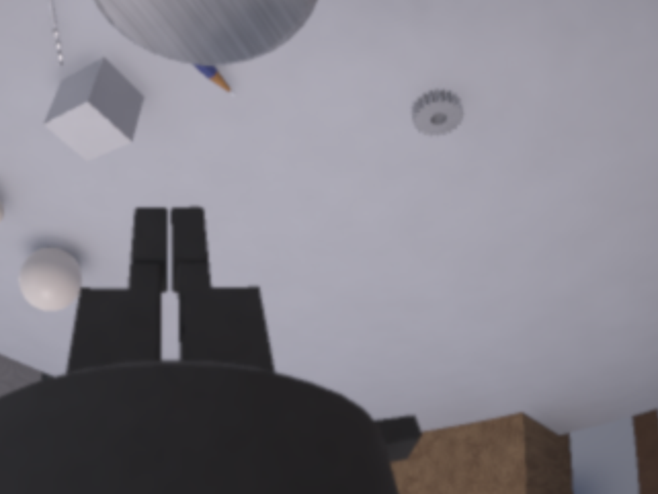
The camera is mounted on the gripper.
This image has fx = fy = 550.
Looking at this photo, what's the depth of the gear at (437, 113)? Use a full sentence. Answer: Looking through the camera, the gear at (437, 113) is about 346 millimetres away.
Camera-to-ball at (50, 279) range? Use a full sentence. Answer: The distance from the camera to the ball at (50, 279) comes out to 457 millimetres.
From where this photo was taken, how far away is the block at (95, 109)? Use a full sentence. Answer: The block at (95, 109) lies at roughly 277 millimetres from the camera.
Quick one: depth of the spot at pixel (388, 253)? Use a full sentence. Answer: The estimated depth of the spot at pixel (388, 253) from the camera is 499 millimetres.
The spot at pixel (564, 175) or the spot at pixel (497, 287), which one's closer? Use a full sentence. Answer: In this photo, of the spot at pixel (497, 287) and the spot at pixel (564, 175), the one closer to the camera is the spot at pixel (564, 175).
